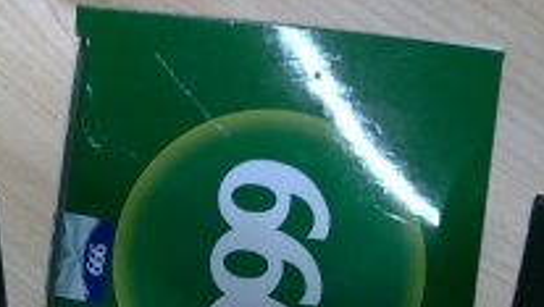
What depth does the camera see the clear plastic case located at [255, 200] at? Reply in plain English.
I can't tell, because I don't see any clear plastic case.
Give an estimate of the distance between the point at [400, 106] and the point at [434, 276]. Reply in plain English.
Around 3.0cm.
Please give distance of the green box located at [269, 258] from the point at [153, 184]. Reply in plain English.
I'd say 2.4cm.
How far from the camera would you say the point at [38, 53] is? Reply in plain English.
It's 17.5cm away.
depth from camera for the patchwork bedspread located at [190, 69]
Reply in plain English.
This photo doesn't show any patchwork bedspread.
